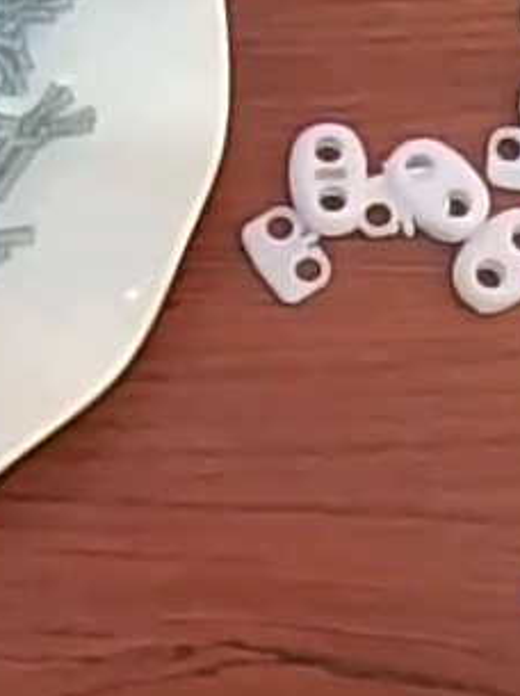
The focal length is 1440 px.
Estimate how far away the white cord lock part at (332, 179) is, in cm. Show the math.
Endpoints: (328, 122), (328, 237)
True span ≈ 2.3 cm
Apparent span = 237 − 122 = 115 px
Distance from the camera = focal length × true span ÷ apparent span = 1440 × 2.3 ÷ 115 = 28.8 cm
